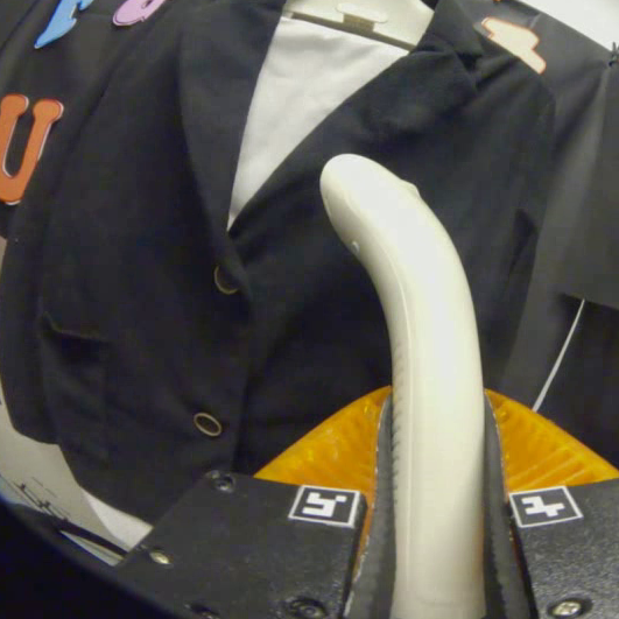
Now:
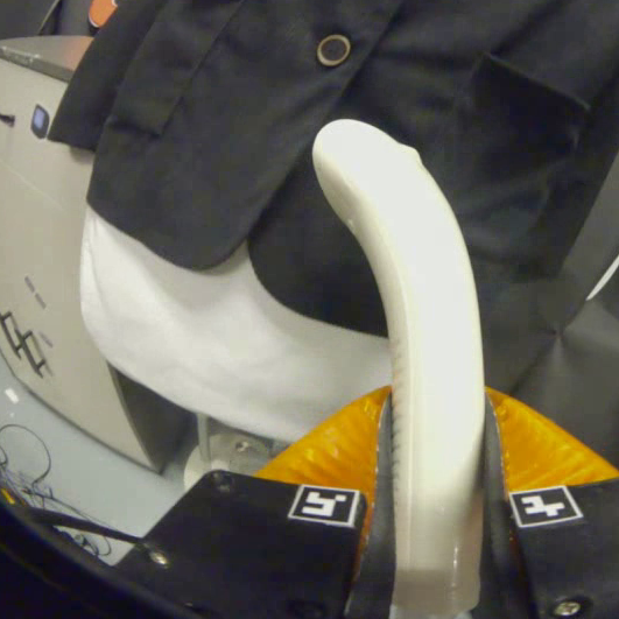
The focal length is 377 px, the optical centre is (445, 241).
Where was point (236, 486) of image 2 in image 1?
on the gripper
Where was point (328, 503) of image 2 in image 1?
on the gripper
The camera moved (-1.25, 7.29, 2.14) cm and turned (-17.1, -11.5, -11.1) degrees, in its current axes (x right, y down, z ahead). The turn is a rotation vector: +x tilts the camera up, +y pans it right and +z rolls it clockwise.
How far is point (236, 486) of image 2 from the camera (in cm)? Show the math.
In image 1: it moves with the camera, so can't triangulate
Depth ~ 5.5 cm
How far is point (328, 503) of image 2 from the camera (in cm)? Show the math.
In image 1: it moves with the camera, so can't triangulate
Depth ~ 5.7 cm
